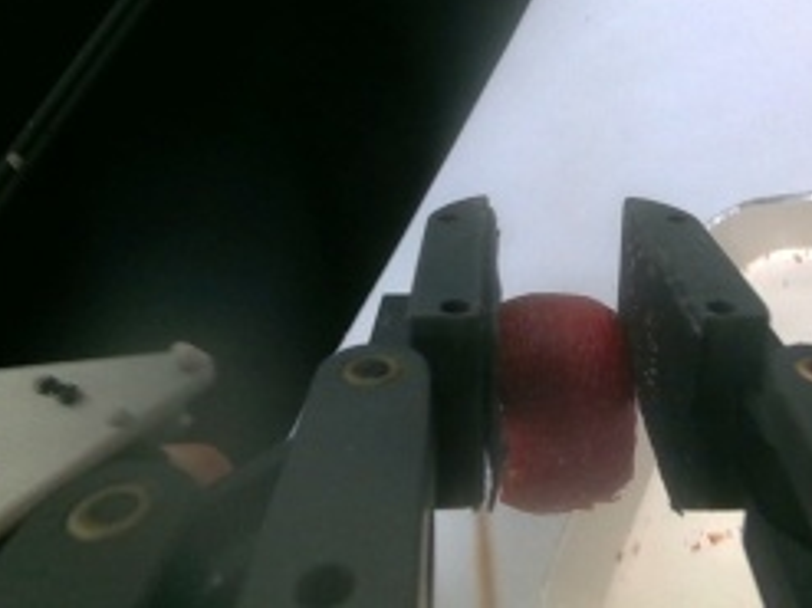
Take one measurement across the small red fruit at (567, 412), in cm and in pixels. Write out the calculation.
Real span: about 3.0 cm
Edges: (564, 293), (570, 510)
Apparent span = sqrt((570 - 564)^2 + (510 - 293)^2) = 217 px
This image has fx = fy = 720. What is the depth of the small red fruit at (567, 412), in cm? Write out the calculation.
Depth = focal length * real span / apparent span = 720 * 3.0 / 217 = 10.0 cm
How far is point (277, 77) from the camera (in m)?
1.077
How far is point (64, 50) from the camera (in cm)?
98.5
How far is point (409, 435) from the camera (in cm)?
6.2
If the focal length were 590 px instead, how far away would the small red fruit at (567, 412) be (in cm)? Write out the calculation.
Depth = focal length * real span / apparent span = 590 * 3.0 / 217 = 8.2 cm
